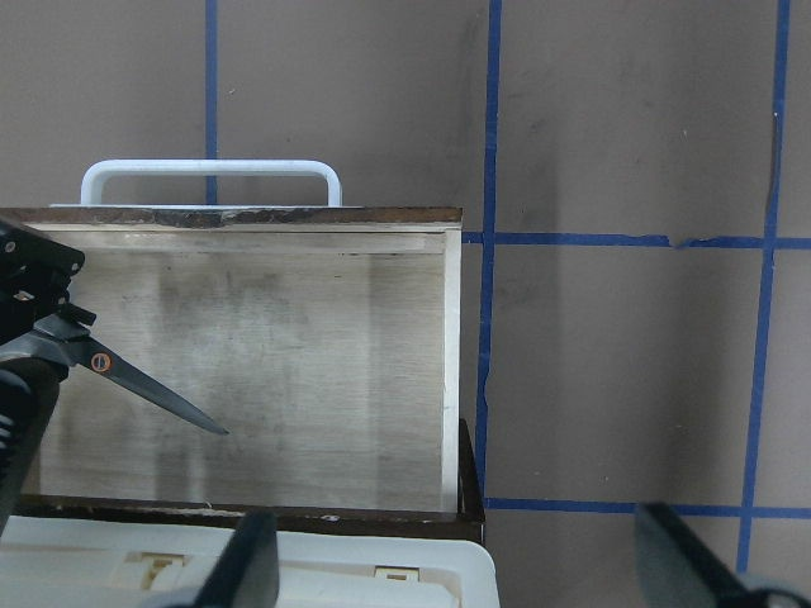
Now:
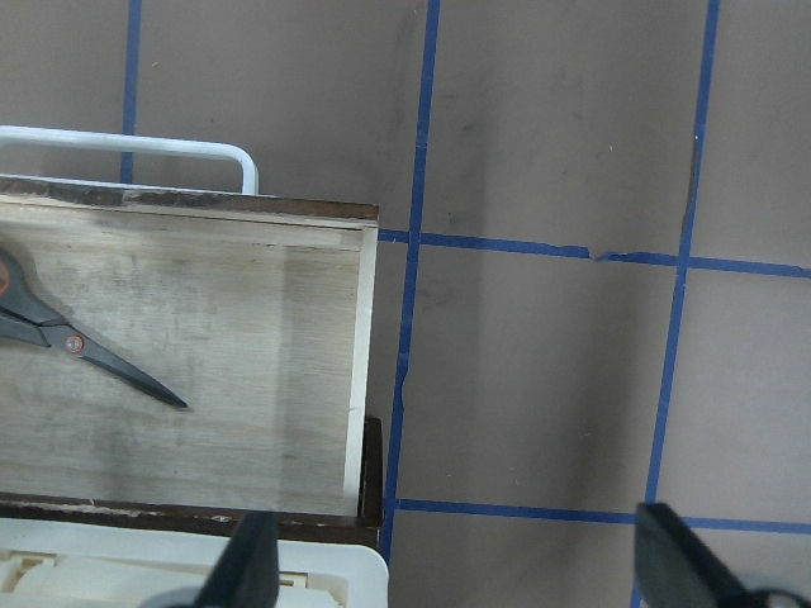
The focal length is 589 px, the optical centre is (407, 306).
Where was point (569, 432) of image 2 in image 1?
[659, 425]
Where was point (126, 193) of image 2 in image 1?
[223, 214]
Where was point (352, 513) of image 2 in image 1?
[453, 510]
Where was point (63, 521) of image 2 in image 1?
[185, 524]
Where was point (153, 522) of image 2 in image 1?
hidden
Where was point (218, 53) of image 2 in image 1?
[290, 75]
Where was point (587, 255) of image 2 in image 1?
[667, 243]
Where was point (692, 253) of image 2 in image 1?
[779, 234]
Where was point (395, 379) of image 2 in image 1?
[478, 379]
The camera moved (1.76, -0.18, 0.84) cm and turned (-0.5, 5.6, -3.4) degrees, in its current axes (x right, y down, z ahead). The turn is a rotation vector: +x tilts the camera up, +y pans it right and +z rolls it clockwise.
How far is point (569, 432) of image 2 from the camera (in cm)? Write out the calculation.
Match in image 1: (659, 425)
Lens distortion: small
Without the rotation = (659, 425) rotated by (0.5, -5.6, 3.4) degrees = (586, 428)
Disparity in x = 586 - 569 = 17 px
Pixels from centre = 586 - 407 = 179 px
Depth = (focal length * move right - pixels from centre * move ahead) / disparity = (589 * 1.76 - 179 * 0.84) / 17 = (1036.64 - 150.36) / 17 = 886.28 / 17 = 52.1 cm
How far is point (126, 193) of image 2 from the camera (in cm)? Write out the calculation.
Match in image 1: (223, 214)
Lens distortion: small
Without the rotation = (223, 214) rotated by (0.5, -5.6, 3.4) degrees = (164, 192)
Disparity in x = 164 - 126 = 38 px
Pixels from centre = 164 - 407 = -243 px
Depth = (focal length * move right - pixels from centre * move ahead) / disparity = (589 * 1.76 - (-243) * 0.84) / 38 = (1036.64 - (-204.12)) / 38 = 1240.76 / 38 = 32.7 cm
